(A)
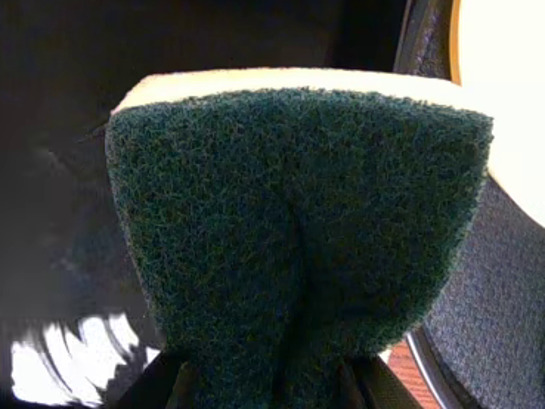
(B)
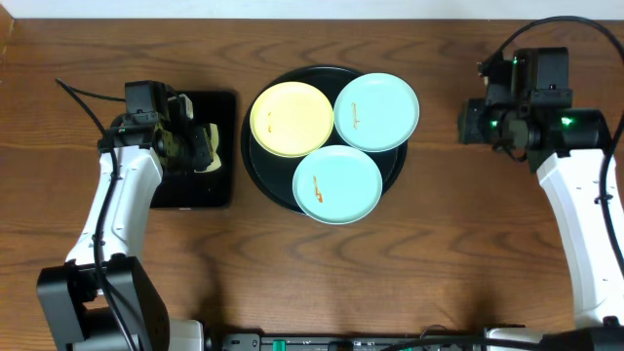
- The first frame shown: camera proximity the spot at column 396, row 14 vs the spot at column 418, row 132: the spot at column 418, row 132
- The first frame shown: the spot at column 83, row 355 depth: 194 mm
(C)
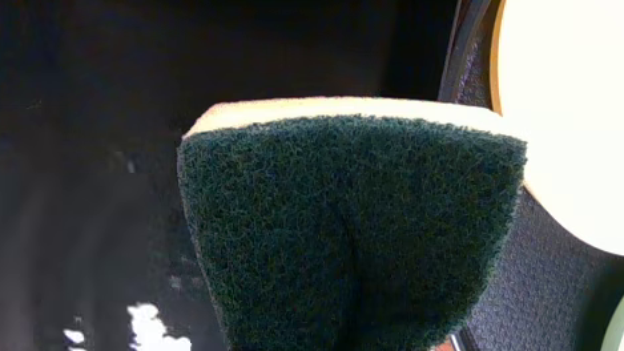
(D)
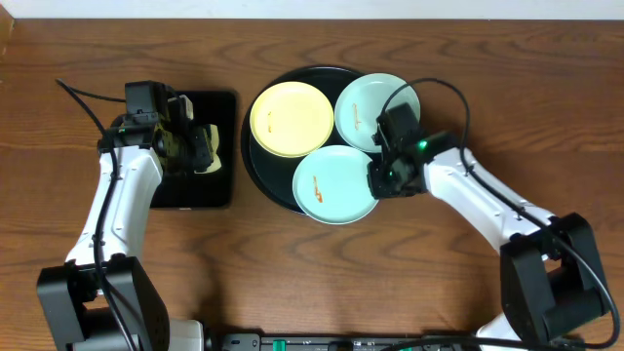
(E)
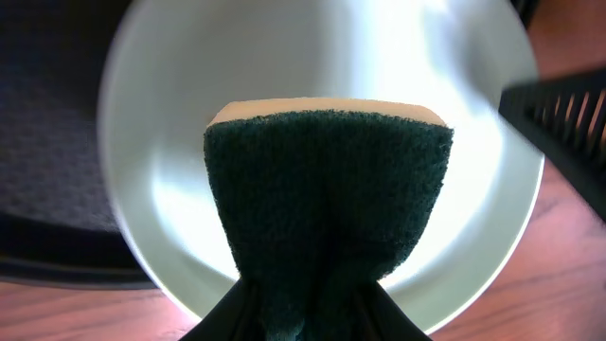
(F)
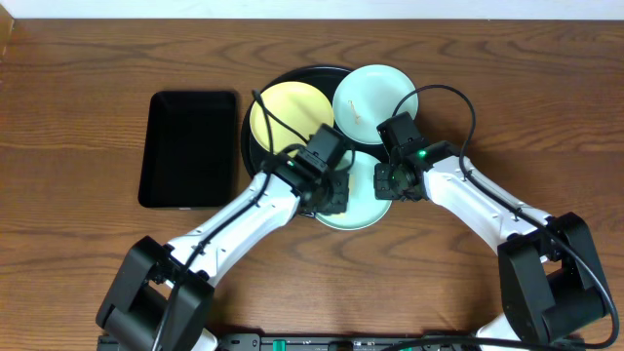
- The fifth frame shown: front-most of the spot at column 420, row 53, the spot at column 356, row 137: the spot at column 356, row 137
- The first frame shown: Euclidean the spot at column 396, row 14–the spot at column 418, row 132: 124 mm
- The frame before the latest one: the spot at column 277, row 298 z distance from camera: 80 mm
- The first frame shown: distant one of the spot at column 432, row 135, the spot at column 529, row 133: the spot at column 529, row 133
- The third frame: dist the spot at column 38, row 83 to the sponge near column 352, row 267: 160 mm
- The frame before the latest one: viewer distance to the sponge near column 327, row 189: 72 mm
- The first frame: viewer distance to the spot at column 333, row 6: 195 mm
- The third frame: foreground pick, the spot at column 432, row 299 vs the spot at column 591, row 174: the spot at column 432, row 299
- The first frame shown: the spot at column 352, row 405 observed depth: 78 mm
